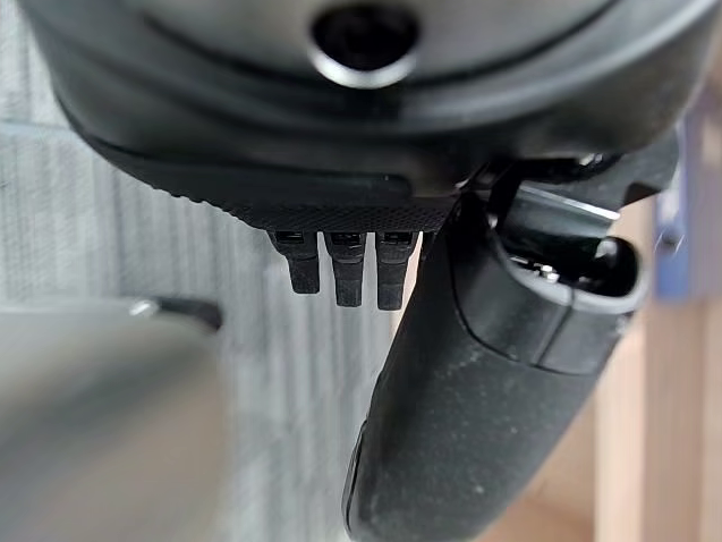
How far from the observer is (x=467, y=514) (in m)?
0.076

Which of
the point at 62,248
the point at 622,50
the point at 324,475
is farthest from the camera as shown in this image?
the point at 324,475

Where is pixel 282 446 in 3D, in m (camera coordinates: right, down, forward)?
(-0.154, 0.346, 0.678)

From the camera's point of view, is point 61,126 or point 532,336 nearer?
point 532,336

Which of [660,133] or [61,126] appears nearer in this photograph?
[660,133]

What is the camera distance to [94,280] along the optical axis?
0.535m

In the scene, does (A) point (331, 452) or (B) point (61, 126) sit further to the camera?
(A) point (331, 452)

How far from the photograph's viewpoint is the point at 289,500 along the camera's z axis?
0.682 meters

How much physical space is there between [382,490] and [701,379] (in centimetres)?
78.7

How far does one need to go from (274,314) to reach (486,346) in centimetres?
64.3

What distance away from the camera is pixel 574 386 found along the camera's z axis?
6.1 cm

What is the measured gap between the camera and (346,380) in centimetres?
75.2

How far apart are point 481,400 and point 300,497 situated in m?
0.777

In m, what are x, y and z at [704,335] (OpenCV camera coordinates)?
(0.605, 0.113, 0.573)

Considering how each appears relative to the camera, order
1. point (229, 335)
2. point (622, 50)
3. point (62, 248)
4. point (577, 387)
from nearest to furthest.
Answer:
point (622, 50)
point (577, 387)
point (62, 248)
point (229, 335)

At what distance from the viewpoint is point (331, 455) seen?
730mm

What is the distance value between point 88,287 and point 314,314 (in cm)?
36.4

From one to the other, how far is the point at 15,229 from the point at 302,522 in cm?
69.9

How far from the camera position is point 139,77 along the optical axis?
0.157 ft

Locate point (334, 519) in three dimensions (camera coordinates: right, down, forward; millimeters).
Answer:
(-56, 537, 730)

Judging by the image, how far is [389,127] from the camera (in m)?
0.052

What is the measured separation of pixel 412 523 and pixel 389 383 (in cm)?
3.4

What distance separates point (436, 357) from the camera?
0.070 metres
